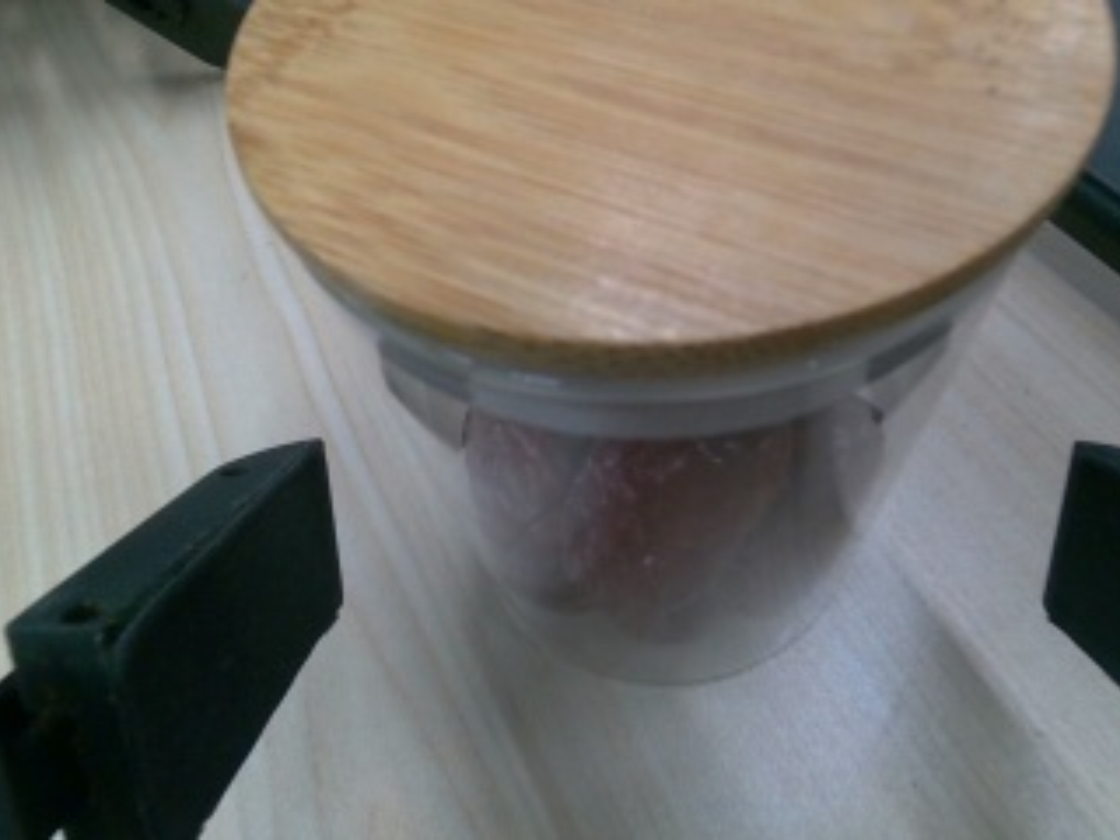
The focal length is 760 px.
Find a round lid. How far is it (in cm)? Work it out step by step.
Position in the image: (614, 187)
Edges: (253, 189), (1062, 189)
Apparent span = 1062 - 253 = 809 px
Actual span: about 5.1 cm
Depth = focal length * actual span / apparent span = 760 * 5.1 / 809 = 4.8 cm
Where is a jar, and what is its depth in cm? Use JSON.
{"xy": [663, 215], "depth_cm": 4.7}
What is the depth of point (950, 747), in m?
0.11
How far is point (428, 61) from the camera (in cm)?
5.6
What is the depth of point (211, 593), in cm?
6.5
